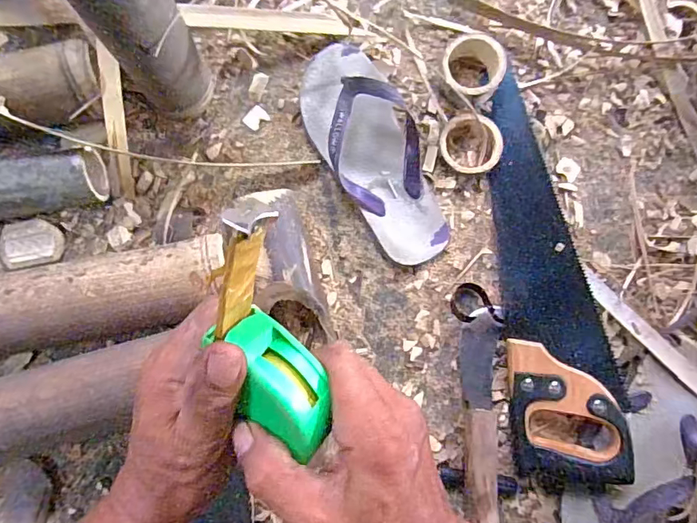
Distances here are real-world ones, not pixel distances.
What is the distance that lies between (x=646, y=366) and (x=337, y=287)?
0.338m

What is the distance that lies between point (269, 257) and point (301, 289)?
4.4cm

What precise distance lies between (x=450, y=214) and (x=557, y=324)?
0.535 ft

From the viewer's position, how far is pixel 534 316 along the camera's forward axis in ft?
1.719

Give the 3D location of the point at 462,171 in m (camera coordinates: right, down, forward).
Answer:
(0.125, -0.099, 0.531)

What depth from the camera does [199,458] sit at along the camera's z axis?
0.236 meters

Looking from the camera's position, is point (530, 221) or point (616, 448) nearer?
point (616, 448)

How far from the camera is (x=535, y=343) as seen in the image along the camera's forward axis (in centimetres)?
50.8

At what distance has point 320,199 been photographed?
1.738 ft

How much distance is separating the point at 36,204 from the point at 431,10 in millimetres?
473

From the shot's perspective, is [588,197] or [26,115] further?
[588,197]

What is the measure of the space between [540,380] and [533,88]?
324mm

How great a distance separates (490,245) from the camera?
0.536 meters

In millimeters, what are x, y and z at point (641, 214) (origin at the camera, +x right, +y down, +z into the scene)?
(329, -52, 542)

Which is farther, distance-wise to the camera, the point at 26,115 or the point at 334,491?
the point at 26,115

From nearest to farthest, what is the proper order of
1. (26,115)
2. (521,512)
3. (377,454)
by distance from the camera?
1. (377,454)
2. (26,115)
3. (521,512)

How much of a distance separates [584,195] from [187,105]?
442 millimetres

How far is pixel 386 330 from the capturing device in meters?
0.525

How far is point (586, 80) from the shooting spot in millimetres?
552

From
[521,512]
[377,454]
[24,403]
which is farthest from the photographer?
[521,512]

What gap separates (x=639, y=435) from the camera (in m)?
0.498

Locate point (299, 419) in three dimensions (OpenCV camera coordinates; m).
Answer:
(-0.023, 0.075, 0.230)

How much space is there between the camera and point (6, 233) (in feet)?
1.645
